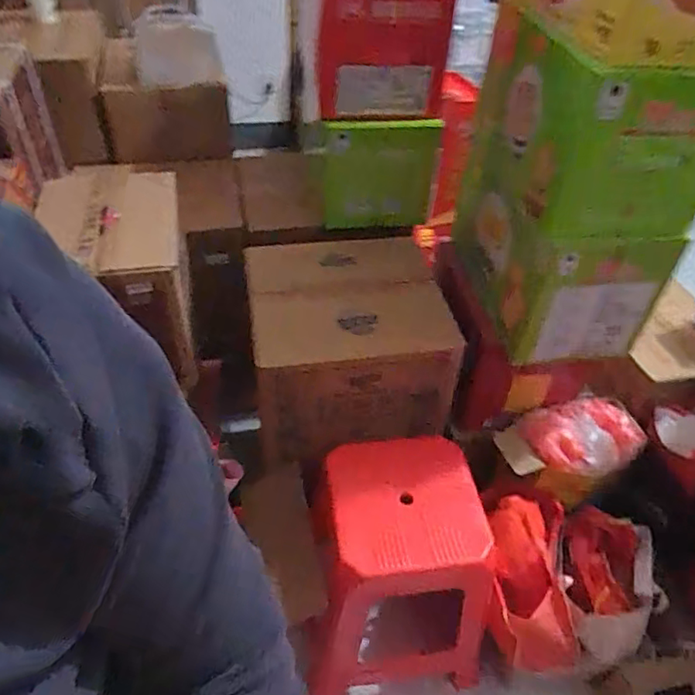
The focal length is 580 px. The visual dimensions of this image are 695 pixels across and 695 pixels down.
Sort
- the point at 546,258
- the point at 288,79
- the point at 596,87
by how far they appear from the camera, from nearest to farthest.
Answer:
the point at 596,87 → the point at 546,258 → the point at 288,79

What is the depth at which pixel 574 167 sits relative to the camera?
90.8cm

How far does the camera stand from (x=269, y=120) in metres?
2.654

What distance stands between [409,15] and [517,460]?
876 mm

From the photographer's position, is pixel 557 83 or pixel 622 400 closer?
pixel 557 83

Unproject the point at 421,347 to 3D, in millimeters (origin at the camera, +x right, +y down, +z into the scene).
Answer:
(140, 1, 1091)

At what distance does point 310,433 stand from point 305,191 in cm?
58.4

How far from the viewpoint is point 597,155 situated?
2.855 feet

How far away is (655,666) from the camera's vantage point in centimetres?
117.4

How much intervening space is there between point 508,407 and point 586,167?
57.5 centimetres

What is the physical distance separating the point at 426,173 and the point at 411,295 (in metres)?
0.283

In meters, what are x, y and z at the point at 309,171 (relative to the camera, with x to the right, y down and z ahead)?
(-0.088, -0.415, 1.356)

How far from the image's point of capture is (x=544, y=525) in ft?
3.705

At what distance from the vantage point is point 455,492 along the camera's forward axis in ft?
3.386

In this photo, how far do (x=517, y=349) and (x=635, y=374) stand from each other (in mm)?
355

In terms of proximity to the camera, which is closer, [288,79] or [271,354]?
[271,354]

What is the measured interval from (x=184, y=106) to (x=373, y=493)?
3.502ft

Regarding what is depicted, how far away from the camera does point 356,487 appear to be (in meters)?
1.047

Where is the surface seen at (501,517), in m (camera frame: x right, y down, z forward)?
(0.314, 0.345, 1.168)

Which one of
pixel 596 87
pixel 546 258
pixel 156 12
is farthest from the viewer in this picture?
pixel 156 12

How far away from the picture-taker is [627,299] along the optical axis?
3.203 ft

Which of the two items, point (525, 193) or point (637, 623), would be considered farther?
point (637, 623)

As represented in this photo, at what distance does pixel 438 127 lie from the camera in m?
1.154
